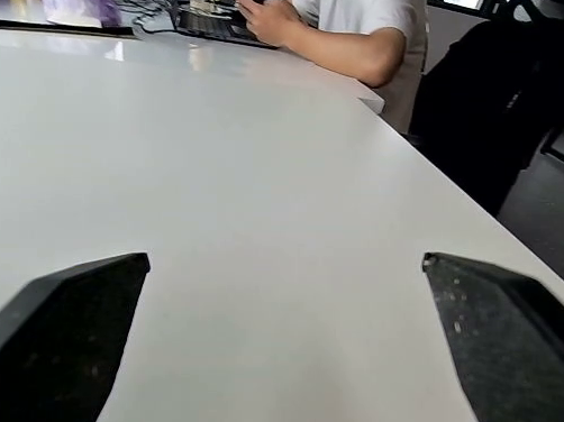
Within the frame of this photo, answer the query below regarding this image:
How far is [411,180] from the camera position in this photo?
12.79 inches

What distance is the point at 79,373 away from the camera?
0.224 feet

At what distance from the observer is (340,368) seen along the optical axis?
143 millimetres

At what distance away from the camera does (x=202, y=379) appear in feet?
0.424

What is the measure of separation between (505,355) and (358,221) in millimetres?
187

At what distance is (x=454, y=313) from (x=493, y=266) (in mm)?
15

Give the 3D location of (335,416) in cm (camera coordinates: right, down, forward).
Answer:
(2.1, 8.0, 12.5)

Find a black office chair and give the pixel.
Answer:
(508, 85)

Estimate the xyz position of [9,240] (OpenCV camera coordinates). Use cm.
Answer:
(-13.6, 1.5, 17.6)

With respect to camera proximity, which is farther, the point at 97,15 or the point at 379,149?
the point at 97,15

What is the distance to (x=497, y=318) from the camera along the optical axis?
0.212ft

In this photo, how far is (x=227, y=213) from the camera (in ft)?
0.746

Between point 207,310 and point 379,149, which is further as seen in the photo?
point 379,149

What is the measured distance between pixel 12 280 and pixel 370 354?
16.5cm

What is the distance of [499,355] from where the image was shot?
6.4 cm

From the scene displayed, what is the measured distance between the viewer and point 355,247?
0.220 meters

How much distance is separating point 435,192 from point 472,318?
259 millimetres

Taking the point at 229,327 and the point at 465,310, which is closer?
the point at 465,310
